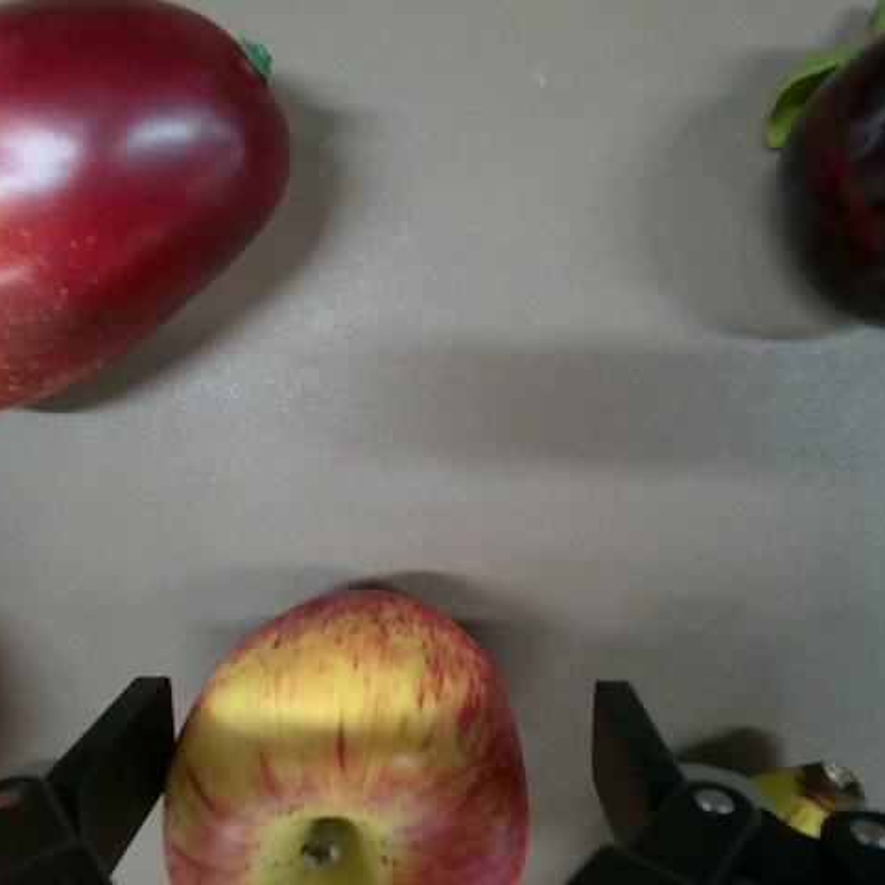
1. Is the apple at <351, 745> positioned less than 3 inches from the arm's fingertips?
yes
